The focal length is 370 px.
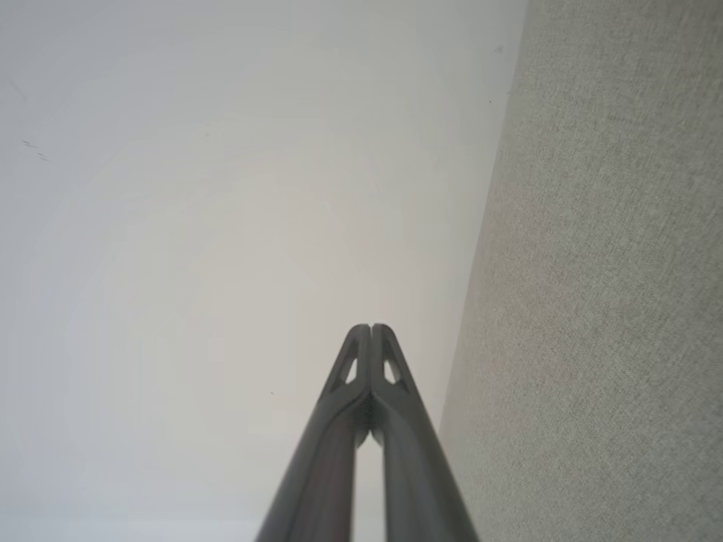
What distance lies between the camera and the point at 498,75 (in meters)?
0.510

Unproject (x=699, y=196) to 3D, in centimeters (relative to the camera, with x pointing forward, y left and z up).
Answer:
(13.3, -12.7, 2.8)

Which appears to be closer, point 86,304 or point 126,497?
point 86,304

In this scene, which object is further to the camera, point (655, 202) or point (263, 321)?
point (263, 321)

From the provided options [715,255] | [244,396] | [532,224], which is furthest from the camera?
[244,396]

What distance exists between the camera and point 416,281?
2.055ft

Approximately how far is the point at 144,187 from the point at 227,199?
120mm

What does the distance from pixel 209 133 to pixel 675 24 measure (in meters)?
0.523

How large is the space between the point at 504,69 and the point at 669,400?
495mm

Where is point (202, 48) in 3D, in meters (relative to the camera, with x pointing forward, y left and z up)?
(0.476, 0.207, 0.289)

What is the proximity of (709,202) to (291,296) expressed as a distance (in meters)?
0.572

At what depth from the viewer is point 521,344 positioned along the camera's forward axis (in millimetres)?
273

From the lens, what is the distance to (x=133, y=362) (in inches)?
27.49

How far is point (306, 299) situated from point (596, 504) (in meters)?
0.504

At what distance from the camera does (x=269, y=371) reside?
72.5cm

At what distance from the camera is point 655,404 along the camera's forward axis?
0.503 feet

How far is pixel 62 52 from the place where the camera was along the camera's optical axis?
46.2 centimetres

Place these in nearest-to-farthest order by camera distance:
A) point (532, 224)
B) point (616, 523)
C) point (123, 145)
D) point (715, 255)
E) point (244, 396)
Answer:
point (715, 255) < point (616, 523) < point (532, 224) < point (123, 145) < point (244, 396)

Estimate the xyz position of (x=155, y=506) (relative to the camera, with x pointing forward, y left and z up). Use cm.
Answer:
(89.6, 50.4, -57.7)

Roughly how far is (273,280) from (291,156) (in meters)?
0.211

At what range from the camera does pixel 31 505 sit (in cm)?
83.5

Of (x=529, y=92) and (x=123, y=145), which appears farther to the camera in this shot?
(x=123, y=145)

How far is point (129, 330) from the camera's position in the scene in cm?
66.6
